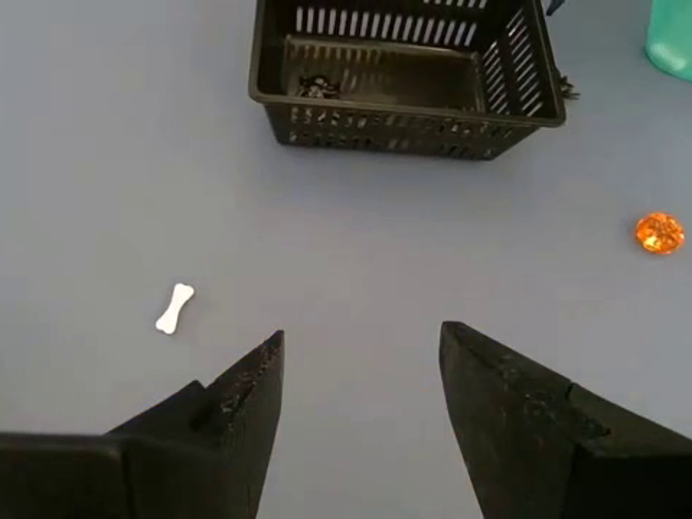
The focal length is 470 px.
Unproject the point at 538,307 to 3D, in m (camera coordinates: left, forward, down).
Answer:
(-0.101, 0.256, 0.026)

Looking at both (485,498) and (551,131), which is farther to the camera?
(551,131)

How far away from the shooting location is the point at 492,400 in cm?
8.2

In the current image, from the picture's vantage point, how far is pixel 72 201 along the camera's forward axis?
0.777 ft

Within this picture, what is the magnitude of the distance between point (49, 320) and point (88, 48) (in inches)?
6.87

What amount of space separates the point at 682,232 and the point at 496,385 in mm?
259

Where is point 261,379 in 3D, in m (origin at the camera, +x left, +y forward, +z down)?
(0.014, 0.078, 0.020)

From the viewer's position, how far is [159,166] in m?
0.252

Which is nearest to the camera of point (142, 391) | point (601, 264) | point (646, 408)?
point (142, 391)

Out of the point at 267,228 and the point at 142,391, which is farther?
the point at 267,228

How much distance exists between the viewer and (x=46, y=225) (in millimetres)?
229

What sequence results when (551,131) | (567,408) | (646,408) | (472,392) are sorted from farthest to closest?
(551,131) > (646,408) > (472,392) > (567,408)

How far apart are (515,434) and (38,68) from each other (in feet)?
1.047

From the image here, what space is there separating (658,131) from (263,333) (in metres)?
0.287

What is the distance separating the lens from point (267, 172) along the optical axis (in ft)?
0.857

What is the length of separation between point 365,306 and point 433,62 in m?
0.174

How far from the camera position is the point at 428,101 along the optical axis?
0.976 ft

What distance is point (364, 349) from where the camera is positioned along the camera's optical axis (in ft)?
0.760

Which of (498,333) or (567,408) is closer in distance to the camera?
(567,408)

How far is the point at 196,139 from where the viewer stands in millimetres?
263

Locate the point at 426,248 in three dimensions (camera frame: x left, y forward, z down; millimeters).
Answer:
(-43, 259, -6)

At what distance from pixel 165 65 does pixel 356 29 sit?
122mm

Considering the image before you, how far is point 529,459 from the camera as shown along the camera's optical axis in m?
0.071
